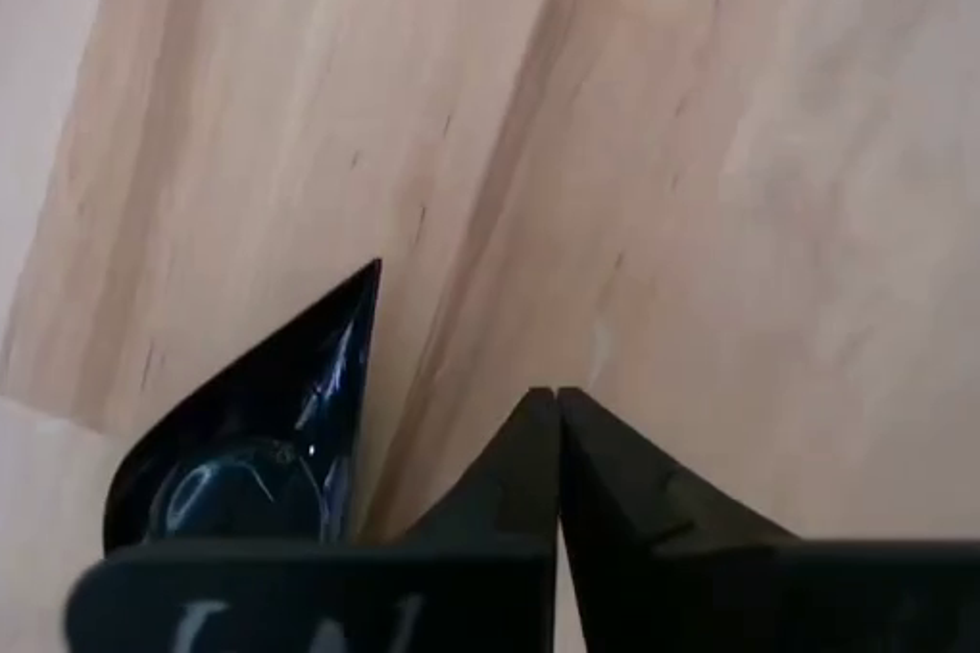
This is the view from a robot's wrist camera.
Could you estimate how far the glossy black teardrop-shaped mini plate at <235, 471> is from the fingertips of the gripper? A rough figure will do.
7 centimeters

